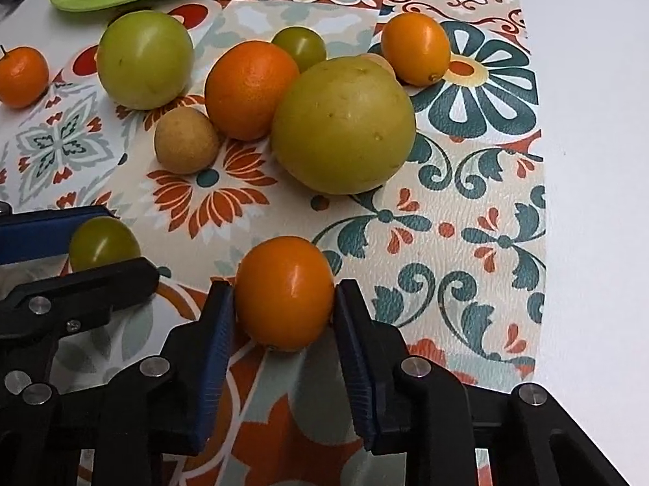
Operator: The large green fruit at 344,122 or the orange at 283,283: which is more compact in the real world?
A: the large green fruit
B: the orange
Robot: B
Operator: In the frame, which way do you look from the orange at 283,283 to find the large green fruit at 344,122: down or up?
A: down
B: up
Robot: B
